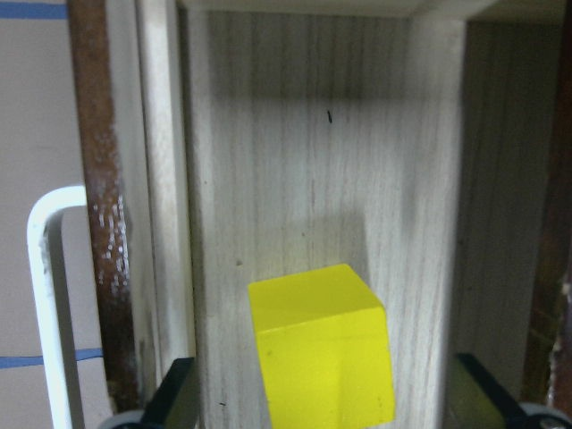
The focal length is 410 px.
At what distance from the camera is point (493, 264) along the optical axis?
0.223m

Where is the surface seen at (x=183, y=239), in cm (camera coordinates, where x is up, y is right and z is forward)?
(-1.0, -4.2, 16.6)

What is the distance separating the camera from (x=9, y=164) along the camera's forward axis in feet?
0.910

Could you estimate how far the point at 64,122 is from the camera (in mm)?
278

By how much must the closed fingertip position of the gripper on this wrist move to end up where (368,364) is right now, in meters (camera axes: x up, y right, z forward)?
(-0.001, 0.019, 0.003)

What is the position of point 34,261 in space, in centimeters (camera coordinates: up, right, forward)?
(-1.6, -9.1, 14.9)

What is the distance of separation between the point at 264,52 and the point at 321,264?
102 mm

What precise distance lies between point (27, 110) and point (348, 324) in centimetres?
25.2

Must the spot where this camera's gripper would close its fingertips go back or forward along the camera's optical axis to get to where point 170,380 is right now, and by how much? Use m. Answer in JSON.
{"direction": "back", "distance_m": 0.033}

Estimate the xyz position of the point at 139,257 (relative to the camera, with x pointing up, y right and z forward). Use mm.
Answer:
(-13, -47, 132)

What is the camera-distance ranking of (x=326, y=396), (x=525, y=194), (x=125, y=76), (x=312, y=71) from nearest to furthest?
(x=125, y=76) → (x=326, y=396) → (x=312, y=71) → (x=525, y=194)

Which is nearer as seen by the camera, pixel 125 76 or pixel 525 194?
pixel 125 76

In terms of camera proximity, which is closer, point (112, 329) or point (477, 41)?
point (112, 329)

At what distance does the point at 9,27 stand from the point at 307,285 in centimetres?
25.0

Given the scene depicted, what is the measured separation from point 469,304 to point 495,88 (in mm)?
113

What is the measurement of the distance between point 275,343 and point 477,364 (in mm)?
70

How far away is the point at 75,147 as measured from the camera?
0.283m

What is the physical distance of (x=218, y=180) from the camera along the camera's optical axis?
0.188m

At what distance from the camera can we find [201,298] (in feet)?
0.654

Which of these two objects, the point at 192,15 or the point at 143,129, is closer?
the point at 143,129

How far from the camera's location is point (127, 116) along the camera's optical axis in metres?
0.121

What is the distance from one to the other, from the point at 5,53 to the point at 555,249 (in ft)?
1.042

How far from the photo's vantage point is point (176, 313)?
15.9 centimetres

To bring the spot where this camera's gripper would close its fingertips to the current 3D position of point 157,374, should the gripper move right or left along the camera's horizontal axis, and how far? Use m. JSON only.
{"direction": "left", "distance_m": 0.060}

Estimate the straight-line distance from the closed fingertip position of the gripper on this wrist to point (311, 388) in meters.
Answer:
0.010

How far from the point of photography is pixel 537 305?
0.444 feet

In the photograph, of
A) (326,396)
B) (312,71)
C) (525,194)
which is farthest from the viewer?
(525,194)
